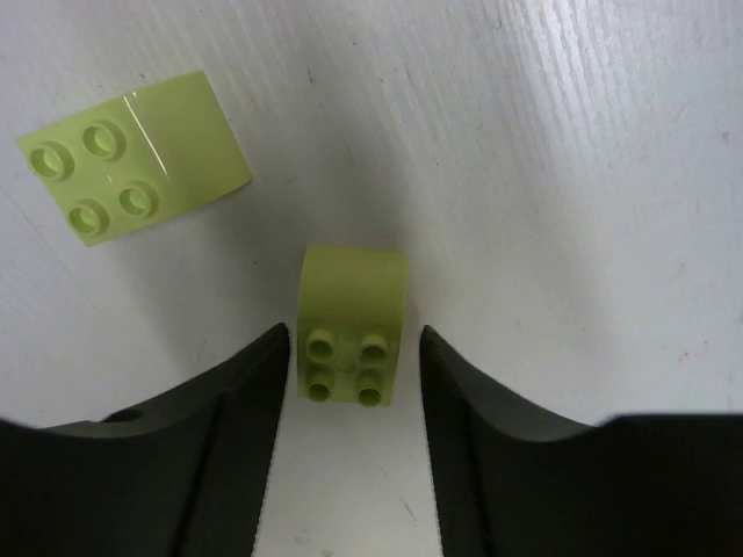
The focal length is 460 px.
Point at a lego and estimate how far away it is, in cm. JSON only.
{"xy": [135, 161], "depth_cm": 11.5}
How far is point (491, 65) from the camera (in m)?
0.12
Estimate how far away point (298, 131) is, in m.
0.13
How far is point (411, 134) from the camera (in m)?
0.13
